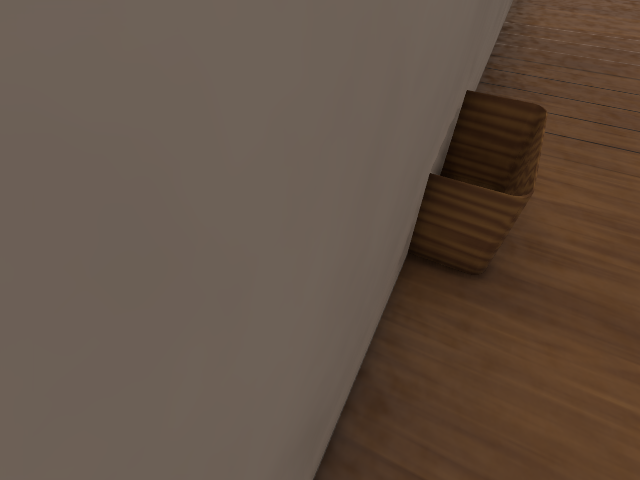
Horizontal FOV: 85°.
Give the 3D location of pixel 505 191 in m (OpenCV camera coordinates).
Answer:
(0.577, -0.151, 1.083)

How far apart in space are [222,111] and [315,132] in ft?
0.204

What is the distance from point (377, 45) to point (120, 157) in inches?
6.13

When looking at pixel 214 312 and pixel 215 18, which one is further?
pixel 214 312

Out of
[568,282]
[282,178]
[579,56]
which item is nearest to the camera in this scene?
[282,178]

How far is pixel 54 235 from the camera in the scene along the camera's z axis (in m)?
0.061

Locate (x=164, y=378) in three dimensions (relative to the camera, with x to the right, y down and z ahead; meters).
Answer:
(-0.047, 0.042, 0.106)

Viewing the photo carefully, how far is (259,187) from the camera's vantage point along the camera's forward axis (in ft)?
0.391

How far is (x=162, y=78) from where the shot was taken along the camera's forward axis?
70 millimetres

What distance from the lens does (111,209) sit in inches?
2.73

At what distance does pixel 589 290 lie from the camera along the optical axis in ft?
2.979

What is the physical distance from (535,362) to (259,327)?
861mm

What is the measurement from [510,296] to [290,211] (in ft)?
3.033

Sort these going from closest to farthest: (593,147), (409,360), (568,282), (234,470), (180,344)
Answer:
(180,344) → (234,470) → (409,360) → (568,282) → (593,147)

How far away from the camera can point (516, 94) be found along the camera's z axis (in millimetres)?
1485

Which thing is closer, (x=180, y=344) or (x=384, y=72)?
(x=180, y=344)

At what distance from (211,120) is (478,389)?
859mm

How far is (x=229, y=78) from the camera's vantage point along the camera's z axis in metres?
0.088

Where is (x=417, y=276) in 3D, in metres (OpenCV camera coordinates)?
(0.266, 0.100, 0.952)

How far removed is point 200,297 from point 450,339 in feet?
2.764

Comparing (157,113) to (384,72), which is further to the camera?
(384,72)

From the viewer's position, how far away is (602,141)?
1.275m

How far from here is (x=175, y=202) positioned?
85mm
